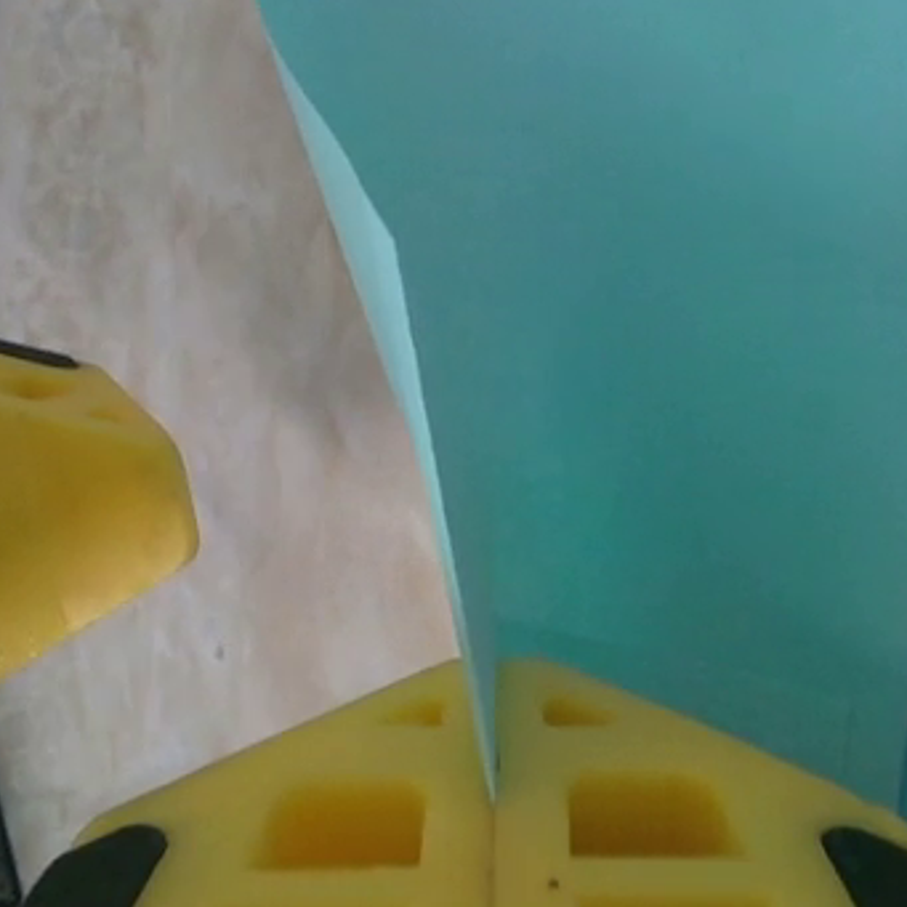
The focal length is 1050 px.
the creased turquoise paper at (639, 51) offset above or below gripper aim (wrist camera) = up: 49 mm
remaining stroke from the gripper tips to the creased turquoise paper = 47 mm
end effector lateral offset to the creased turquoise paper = right: 15 mm
